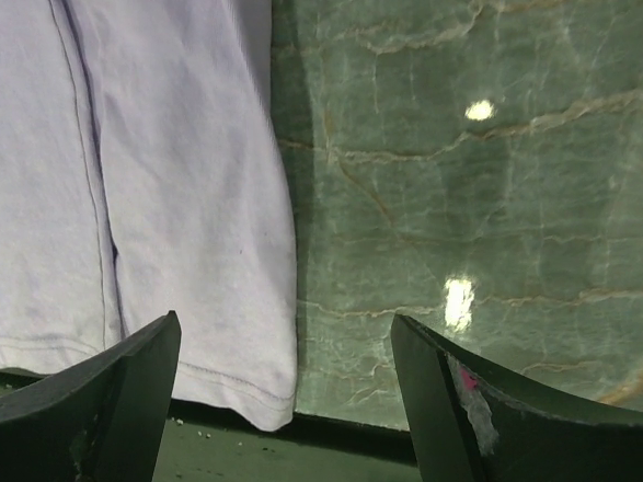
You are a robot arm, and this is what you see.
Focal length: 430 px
the cloth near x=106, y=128 offset left or right of the gripper (m; positive means right) = -0.08
the cloth z distance from camera (m) = 0.19
